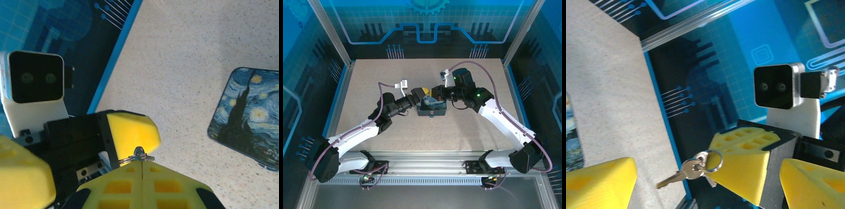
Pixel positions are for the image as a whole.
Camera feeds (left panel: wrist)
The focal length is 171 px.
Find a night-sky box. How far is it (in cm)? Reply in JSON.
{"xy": [244, 113], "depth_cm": 25.5}
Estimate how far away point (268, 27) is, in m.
0.33
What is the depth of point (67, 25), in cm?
61.3
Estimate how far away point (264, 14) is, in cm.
34.3
